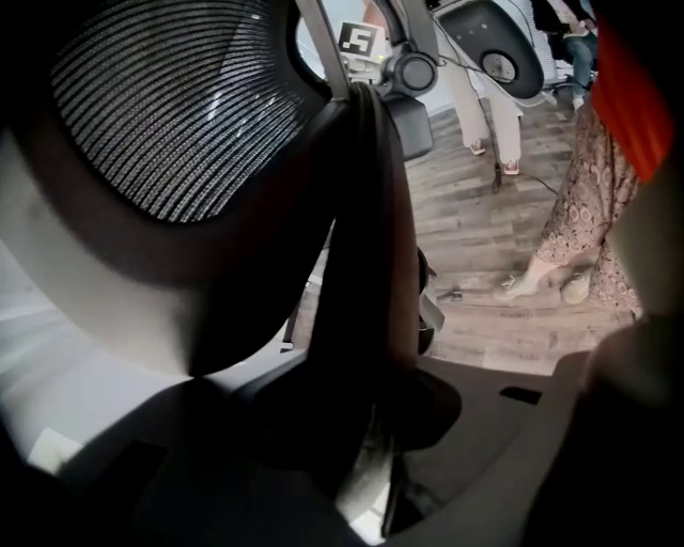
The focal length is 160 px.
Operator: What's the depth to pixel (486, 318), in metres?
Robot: 0.622 metres
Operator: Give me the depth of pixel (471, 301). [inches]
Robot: 27.7 inches
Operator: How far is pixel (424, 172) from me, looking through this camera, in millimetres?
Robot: 1146 millimetres
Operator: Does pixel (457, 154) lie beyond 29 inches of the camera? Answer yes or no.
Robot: yes
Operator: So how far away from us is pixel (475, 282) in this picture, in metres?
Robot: 0.715 metres
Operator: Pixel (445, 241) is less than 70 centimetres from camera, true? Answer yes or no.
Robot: no
